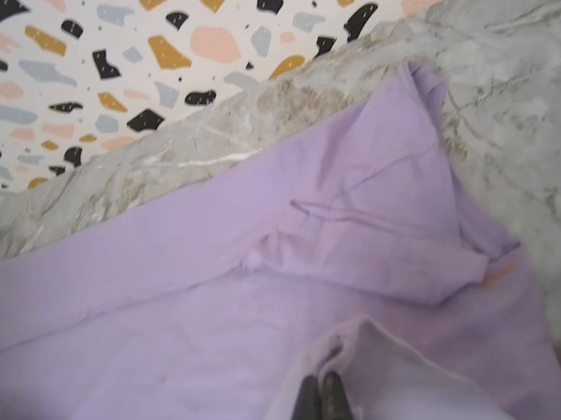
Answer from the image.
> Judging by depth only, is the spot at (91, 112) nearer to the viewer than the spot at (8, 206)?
yes
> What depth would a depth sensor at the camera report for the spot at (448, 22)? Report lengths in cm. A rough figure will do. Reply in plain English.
Relative to the camera, the spot at (448, 22) sits at a depth of 35 cm.
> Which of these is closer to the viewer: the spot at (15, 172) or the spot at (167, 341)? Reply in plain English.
The nearer to the camera, of the spot at (15, 172) and the spot at (167, 341), is the spot at (167, 341).
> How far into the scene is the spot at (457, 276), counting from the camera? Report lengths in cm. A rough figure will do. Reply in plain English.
In camera coordinates, the spot at (457, 276) has a depth of 26 cm.
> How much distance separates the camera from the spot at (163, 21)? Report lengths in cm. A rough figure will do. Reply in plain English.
The spot at (163, 21) sits 42 cm from the camera.
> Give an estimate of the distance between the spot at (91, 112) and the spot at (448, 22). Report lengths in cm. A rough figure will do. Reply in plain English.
The Euclidean distance from the spot at (91, 112) to the spot at (448, 22) measures 50 cm.
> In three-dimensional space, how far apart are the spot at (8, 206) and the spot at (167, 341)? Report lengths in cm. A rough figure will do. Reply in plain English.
As the crow flies, the spot at (8, 206) to the spot at (167, 341) is 45 cm.
